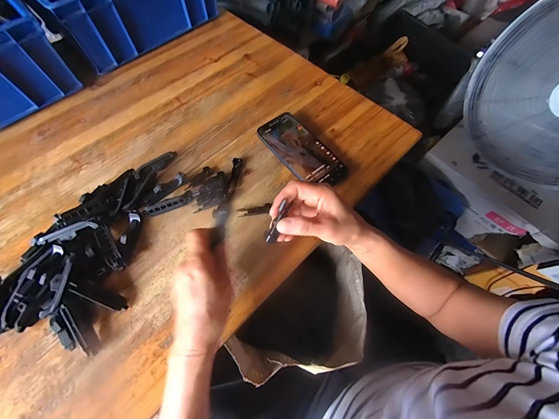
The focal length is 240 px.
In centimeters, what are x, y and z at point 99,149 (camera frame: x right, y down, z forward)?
(-31.5, -10.6, 41.6)

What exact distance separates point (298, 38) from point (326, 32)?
221mm

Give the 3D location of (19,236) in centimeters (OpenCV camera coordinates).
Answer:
(-38.0, 3.9, 34.8)

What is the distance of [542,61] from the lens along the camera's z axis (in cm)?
56.4

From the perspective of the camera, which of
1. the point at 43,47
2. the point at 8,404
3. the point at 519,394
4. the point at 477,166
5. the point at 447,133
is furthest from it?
the point at 447,133

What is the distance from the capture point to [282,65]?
21.12 inches

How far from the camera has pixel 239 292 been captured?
0.316 meters

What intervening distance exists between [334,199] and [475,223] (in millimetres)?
736

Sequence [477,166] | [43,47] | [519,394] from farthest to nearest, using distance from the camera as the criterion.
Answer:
[477,166] → [43,47] → [519,394]

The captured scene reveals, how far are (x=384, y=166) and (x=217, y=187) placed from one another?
0.282m

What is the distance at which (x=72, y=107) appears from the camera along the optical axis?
462 mm

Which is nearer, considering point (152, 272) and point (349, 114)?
point (152, 272)

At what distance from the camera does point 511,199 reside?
65.9 centimetres

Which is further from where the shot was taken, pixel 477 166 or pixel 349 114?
pixel 477 166

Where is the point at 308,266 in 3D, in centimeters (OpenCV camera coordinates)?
(6.4, 12.7, 53.1)

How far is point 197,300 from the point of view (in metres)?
0.232

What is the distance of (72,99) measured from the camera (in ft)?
1.549

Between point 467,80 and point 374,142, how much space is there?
51.1 cm

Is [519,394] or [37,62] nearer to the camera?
[519,394]

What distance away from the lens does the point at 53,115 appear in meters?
0.452

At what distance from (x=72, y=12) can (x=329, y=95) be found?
1.568 feet

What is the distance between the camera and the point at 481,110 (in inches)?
26.07

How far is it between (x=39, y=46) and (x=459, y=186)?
3.372 ft
